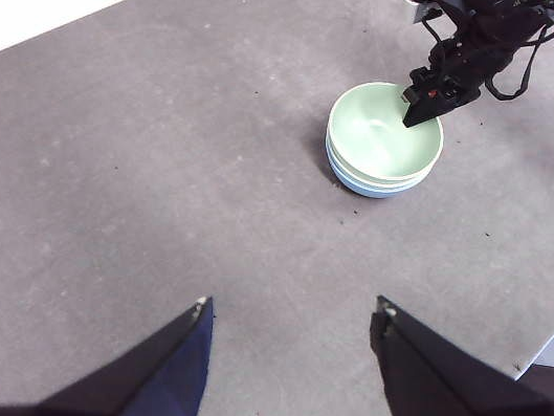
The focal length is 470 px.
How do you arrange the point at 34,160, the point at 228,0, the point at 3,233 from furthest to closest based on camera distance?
the point at 228,0
the point at 34,160
the point at 3,233

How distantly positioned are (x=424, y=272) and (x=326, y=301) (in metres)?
0.126

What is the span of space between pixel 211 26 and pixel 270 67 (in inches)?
5.20

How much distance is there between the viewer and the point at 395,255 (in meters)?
0.570

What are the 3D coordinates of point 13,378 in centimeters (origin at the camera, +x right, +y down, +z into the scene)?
(-26.1, 16.9, 47.8)

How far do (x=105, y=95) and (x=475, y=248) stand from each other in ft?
1.774

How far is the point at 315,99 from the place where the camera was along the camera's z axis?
703 mm

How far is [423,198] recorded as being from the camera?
615mm

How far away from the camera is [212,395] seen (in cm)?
47.4

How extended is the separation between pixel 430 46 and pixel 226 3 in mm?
347

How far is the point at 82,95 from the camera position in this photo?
2.244ft

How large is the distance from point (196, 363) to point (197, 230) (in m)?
0.466

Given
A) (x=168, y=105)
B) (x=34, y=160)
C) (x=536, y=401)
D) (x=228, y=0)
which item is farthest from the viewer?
(x=228, y=0)

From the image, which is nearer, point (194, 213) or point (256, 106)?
point (194, 213)

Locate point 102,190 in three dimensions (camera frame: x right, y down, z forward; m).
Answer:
(-0.217, -0.022, 0.602)

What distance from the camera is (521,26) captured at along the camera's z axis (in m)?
0.442

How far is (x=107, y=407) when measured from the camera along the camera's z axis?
78mm

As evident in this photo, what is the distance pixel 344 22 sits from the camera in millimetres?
802

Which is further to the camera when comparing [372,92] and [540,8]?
[372,92]

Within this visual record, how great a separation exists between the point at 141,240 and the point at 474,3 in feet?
1.406

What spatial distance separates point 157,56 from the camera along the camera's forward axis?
0.736 metres

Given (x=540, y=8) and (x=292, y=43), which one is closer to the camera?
(x=540, y=8)

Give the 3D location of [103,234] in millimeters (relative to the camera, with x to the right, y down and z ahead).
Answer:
(-204, 31, 569)
